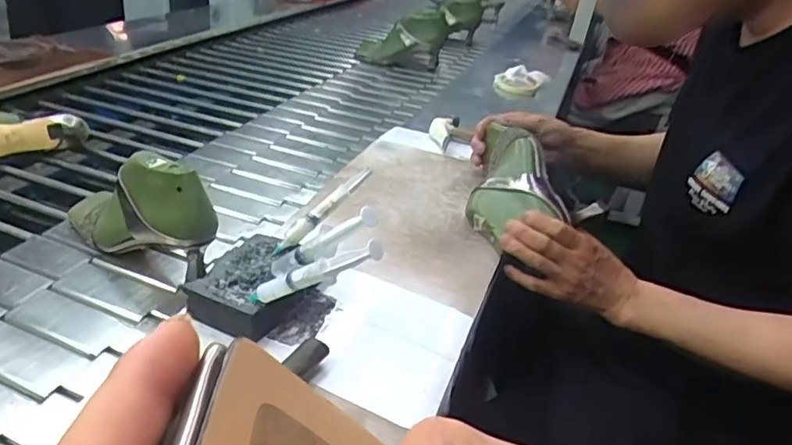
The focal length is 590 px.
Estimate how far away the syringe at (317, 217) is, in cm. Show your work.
Opposite edges: (276, 254), (363, 170)
Actual span: about 12.6 cm
Span in pixels = sqrt((363 - 276)^2 + (254 - 170)^2) = 121 px
Depth = focal length * actual span / span in pixels = 590 * 12.6 / 121 = 61.4 cm
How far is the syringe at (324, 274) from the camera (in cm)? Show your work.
Opposite edges: (252, 297), (382, 248)
Actual span: about 11.2 cm
Span in pixels = sqrt((382 - 252)^2 + (297 - 248)^2) = 139 px
Depth = focal length * actual span / span in pixels = 590 * 11.2 / 139 = 47.5 cm
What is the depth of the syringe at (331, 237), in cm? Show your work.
Opposite edges: (274, 275), (377, 212)
Actual span: about 9.9 cm
Span in pixels = sqrt((377 - 274)^2 + (275 - 212)^2) = 121 px
Depth = focal length * actual span / span in pixels = 590 * 9.9 / 121 = 48.3 cm
